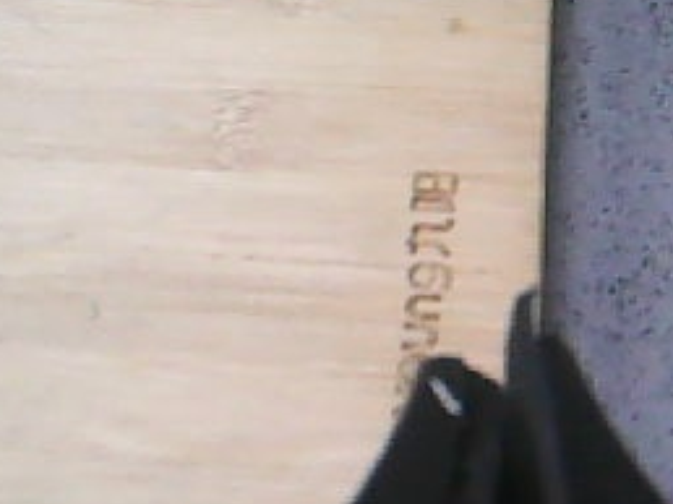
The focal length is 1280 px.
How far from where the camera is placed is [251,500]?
0.25 meters

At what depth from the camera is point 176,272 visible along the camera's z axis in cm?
27.9

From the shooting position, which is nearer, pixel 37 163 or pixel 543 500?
pixel 543 500

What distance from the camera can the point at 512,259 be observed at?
0.893 feet

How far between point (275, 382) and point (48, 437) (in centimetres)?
4.4

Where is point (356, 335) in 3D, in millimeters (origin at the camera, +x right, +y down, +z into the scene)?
(4, 17, 268)

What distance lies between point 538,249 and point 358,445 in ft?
0.18

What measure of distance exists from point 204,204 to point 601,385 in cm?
9.4

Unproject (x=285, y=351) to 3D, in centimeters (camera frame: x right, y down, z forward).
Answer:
(-1.0, 2.0, 26.8)

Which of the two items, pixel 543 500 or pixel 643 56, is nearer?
pixel 543 500

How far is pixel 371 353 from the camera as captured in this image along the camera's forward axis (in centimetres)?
26.5

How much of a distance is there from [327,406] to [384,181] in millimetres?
53

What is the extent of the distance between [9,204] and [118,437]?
6.2cm

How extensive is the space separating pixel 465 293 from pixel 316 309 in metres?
0.03

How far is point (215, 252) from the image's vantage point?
0.921ft

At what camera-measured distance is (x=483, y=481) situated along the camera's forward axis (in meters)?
0.09

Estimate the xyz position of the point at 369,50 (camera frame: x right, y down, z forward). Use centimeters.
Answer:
(0.7, -4.7, 30.2)

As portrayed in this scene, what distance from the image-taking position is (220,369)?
26.8cm

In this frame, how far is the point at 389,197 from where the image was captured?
0.28 metres

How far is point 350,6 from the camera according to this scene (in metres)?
0.31
